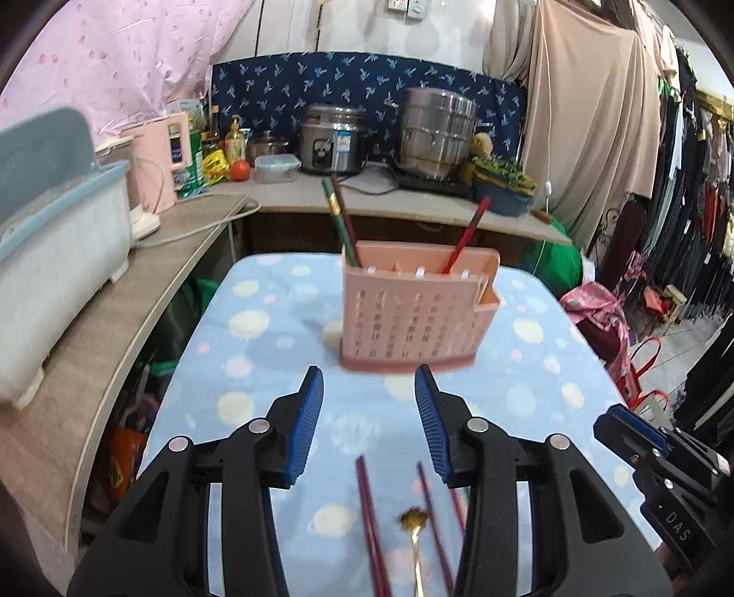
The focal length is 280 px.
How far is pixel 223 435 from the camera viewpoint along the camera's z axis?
24.8 cm

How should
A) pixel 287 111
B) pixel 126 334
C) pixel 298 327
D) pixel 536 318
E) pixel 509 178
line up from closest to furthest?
pixel 126 334
pixel 298 327
pixel 536 318
pixel 509 178
pixel 287 111

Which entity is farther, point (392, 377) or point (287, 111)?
point (287, 111)

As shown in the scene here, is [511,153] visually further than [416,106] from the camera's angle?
Yes

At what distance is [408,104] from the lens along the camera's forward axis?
2.533 feet

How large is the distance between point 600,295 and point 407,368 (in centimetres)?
112.2

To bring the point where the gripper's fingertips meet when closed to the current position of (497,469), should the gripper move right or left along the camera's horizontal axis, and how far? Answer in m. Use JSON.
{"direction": "right", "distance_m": 0.033}

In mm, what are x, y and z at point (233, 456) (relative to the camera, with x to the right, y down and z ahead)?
(-36, 43, 61)

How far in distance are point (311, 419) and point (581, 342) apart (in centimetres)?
53.3

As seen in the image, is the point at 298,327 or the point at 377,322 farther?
the point at 298,327

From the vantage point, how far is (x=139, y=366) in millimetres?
439

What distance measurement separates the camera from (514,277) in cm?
58.3

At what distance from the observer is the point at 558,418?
0.952 ft

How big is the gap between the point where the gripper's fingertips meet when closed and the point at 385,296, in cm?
15.0

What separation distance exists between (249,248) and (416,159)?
24.82 inches

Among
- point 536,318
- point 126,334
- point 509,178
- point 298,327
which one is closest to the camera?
point 126,334

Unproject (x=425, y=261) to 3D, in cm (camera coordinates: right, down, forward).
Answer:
(6.7, -4.2, 32.6)

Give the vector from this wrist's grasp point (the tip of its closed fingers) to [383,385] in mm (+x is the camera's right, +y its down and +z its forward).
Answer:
(19, 71, 199)

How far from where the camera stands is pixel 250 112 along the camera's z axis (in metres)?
0.983

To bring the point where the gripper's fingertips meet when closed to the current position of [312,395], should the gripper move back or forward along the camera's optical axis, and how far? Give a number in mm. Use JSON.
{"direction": "back", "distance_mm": 28}

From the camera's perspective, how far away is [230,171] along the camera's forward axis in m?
0.820

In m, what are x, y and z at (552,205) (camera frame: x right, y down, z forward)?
(0.986, -0.490, 1.215)

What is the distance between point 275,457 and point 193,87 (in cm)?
133.9

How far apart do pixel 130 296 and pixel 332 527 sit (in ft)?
1.288

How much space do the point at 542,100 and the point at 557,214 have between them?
63.5 cm

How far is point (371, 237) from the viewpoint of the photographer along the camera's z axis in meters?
0.862

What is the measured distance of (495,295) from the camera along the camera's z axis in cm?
31.9
